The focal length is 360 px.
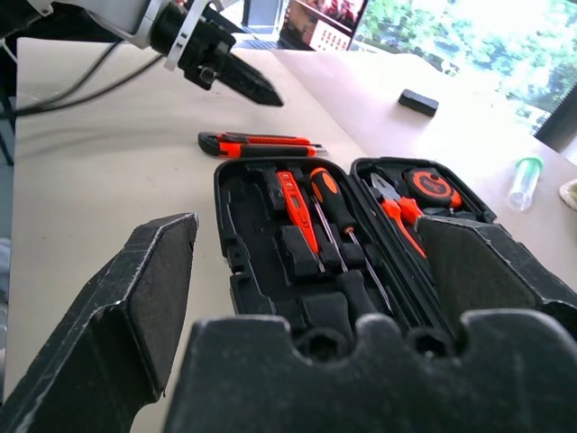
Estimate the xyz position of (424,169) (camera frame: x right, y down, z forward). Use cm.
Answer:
(16.9, -5.5, 42.5)

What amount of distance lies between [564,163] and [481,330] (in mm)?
681

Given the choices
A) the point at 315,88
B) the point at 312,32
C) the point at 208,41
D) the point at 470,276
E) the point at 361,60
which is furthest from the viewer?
the point at 312,32

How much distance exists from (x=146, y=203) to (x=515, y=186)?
1.490 feet

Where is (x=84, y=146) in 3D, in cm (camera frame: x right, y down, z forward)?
(-20.1, -6.9, 35.9)

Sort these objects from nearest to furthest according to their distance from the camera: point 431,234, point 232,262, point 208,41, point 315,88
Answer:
point 431,234 → point 232,262 → point 208,41 → point 315,88

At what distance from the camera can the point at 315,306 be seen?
0.259 metres

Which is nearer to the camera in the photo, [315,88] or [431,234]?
[431,234]

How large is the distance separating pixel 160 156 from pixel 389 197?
245 mm

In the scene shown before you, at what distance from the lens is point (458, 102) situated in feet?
2.187

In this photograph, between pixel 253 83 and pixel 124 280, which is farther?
pixel 253 83

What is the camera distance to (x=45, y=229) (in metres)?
0.282

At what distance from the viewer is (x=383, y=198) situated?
37.2 cm

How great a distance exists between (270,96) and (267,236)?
0.162 metres

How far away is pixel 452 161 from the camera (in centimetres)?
49.0

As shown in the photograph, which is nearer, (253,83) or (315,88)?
(253,83)

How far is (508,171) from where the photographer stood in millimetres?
508

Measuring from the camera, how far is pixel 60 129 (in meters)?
0.368

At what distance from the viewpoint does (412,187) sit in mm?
393

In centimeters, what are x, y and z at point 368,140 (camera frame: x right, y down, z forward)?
(11.7, -10.2, 48.7)

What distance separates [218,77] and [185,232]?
0.985ft

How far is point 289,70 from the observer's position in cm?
61.9

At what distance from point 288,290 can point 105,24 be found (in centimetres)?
27.4
